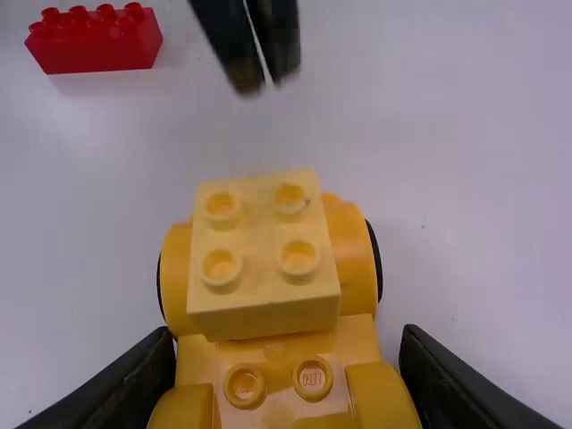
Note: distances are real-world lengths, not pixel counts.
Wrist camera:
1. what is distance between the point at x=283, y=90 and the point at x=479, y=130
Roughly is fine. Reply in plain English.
As the crow flies, the point at x=283, y=90 to the point at x=479, y=130 is 9 centimeters.
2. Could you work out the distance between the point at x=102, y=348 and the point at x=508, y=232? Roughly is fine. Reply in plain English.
From the point at x=102, y=348 to the point at x=508, y=232 it is 14 centimeters.
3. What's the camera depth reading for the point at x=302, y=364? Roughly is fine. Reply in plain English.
As far as I can tell, the point at x=302, y=364 is 8 centimeters from the camera.
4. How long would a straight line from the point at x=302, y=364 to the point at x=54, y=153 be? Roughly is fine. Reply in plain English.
Between the point at x=302, y=364 and the point at x=54, y=153, the distance is 16 centimeters.
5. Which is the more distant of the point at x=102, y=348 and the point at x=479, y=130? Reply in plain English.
When the point at x=102, y=348 and the point at x=479, y=130 are compared by camera distance, the farther is the point at x=479, y=130.
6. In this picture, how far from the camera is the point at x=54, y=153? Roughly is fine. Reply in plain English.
Relative to the camera, the point at x=54, y=153 sits at a depth of 17 centimeters.
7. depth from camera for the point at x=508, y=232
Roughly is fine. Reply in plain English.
The range from the camera to the point at x=508, y=232 is 12 centimeters.
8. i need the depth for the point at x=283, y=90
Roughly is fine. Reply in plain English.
Looking through the camera, the point at x=283, y=90 is about 18 centimeters away.
